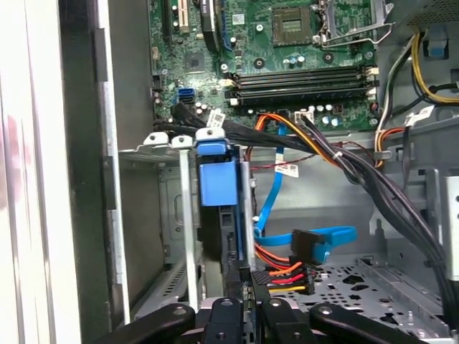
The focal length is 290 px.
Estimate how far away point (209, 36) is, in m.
0.259
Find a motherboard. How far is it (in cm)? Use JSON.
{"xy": [242, 59], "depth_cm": 31.4}
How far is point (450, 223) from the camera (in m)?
0.163
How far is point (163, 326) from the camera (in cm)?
9.9
